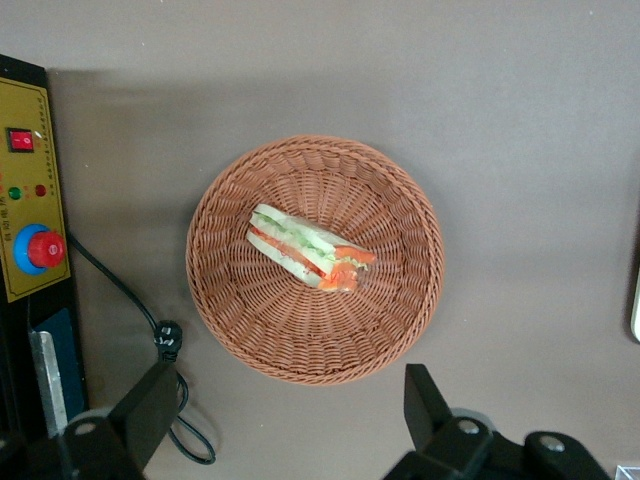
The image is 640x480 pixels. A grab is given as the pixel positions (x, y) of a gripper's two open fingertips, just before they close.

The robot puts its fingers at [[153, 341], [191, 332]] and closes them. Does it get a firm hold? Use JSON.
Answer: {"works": true}

